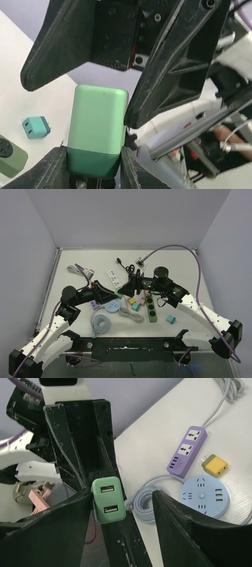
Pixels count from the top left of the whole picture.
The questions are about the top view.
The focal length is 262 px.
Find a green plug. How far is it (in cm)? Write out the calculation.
Position in the image: (97, 119)
Opposite edges: (69, 138), (123, 144)
Apparent size = sqrt((123 - 69)^2 + (144 - 138)^2) = 54 px
Real size ≈ 2.7 cm
Depth = focal length * real size / apparent size = 262 * 2.7 / 54 = 13.1 cm
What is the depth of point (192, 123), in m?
0.862
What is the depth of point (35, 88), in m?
0.159
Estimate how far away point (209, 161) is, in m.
1.511
